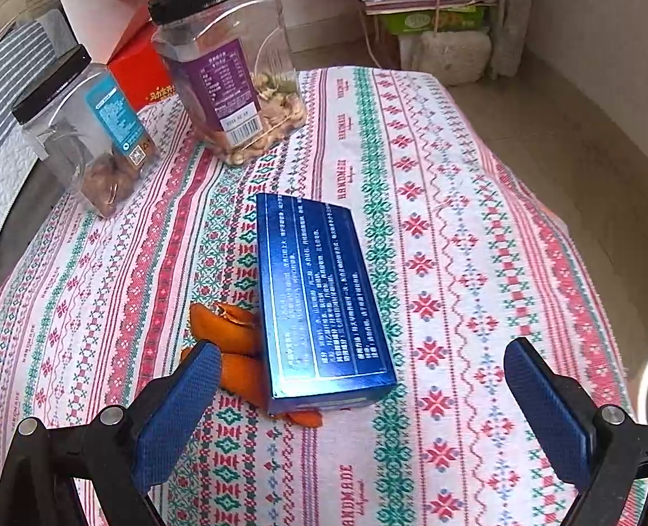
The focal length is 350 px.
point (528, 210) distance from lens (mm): 220
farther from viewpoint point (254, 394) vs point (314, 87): point (314, 87)
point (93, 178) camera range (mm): 278
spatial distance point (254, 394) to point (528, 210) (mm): 219
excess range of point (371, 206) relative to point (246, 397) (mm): 59
